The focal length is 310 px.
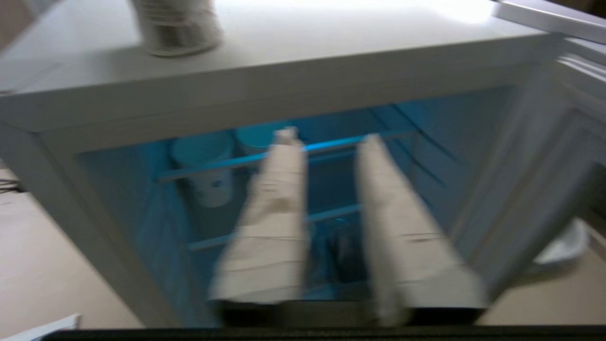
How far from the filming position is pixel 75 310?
20.65 inches

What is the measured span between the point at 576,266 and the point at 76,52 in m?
0.827

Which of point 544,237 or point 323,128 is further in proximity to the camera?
point 323,128

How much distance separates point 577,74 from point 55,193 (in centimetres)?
32.7

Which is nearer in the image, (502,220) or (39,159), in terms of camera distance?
(39,159)

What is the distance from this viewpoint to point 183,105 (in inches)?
6.49

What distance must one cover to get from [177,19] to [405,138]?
11.42 inches

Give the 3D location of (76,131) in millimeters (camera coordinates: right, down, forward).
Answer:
(-118, -20, 160)

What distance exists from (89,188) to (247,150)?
222mm

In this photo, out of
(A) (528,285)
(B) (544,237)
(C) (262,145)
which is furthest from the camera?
(A) (528,285)

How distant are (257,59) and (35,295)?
2.141ft

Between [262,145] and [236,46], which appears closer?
[236,46]

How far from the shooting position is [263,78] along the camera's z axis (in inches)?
6.59

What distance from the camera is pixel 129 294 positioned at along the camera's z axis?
0.262 m

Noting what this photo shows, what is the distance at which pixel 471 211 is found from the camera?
0.302 meters

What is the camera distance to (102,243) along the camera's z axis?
0.216m

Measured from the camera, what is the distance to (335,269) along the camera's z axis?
1.450ft

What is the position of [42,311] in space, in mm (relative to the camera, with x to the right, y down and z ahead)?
(-445, 241, 523)

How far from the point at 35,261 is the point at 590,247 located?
1111mm

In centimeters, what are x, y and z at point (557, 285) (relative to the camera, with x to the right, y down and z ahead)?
(47.4, 21.4, 56.7)

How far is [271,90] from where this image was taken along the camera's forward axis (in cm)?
17.2

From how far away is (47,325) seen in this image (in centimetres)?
51.2

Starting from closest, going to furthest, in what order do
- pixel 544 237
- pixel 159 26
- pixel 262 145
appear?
pixel 159 26 → pixel 544 237 → pixel 262 145
